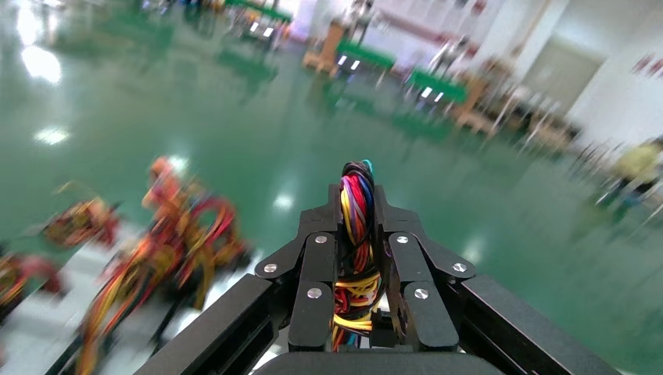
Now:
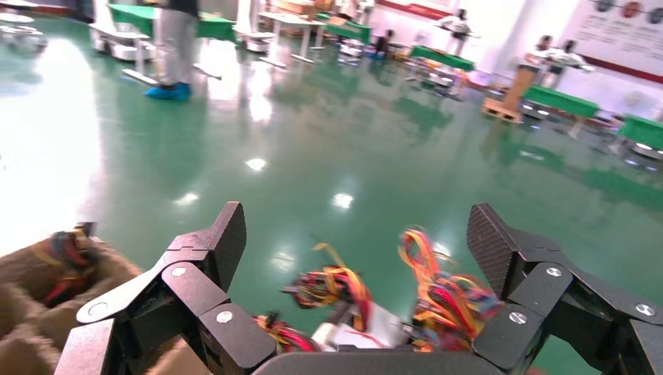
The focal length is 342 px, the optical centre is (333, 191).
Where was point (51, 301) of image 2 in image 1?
out of view
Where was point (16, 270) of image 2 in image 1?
out of view
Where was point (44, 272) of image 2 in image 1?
out of view
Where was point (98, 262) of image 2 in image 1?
out of view
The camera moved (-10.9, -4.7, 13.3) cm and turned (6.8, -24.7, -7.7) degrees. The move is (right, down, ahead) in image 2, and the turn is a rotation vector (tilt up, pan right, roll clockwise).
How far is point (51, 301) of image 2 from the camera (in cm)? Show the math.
In image 1: out of view, so can't triangulate
Estimated depth: about 45.3 cm
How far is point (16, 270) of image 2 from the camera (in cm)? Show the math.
In image 1: out of view, so can't triangulate
Estimated depth: about 43.1 cm
